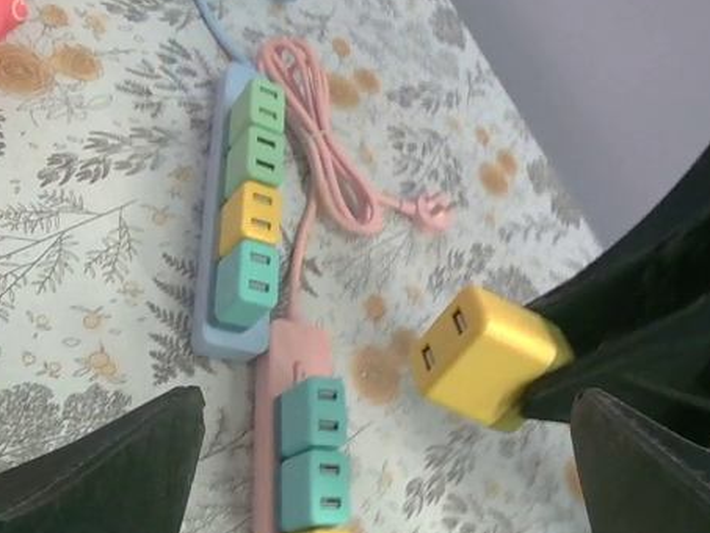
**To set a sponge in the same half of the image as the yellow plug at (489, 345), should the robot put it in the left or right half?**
right

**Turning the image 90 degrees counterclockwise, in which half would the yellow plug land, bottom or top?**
top

